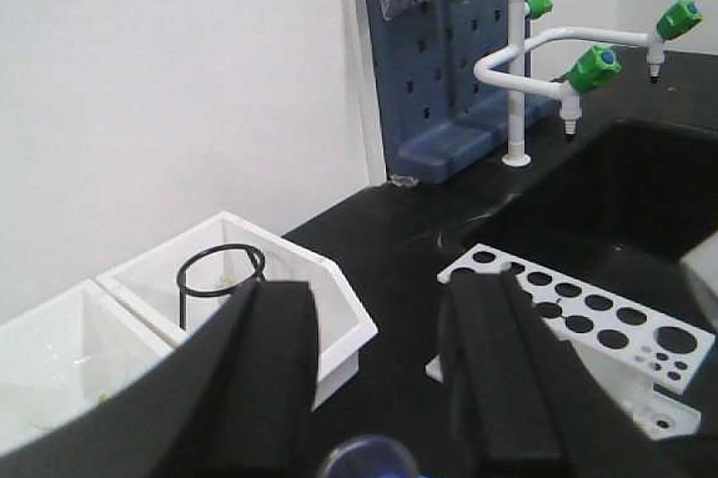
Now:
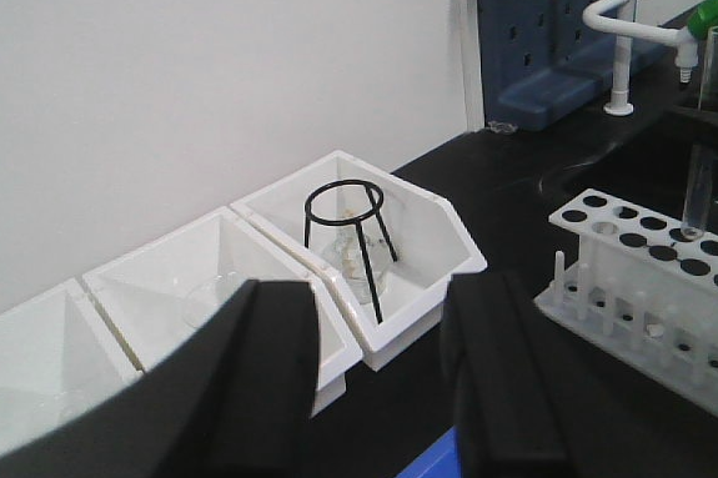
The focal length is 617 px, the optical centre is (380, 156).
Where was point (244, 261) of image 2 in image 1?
[108, 342]
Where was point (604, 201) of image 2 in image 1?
[493, 257]
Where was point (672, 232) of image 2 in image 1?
[557, 287]
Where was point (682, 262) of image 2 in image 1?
[566, 319]
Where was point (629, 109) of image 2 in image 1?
[526, 160]
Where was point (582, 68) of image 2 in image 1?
[481, 120]
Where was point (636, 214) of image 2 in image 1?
[523, 269]
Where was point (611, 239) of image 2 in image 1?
hidden
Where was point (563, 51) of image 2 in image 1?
[463, 104]
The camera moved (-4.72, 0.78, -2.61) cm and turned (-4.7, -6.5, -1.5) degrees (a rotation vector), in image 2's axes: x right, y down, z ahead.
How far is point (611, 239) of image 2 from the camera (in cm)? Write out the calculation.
Match in image 1: hidden, so can't triangulate
Estimated depth ≈ 57.8 cm
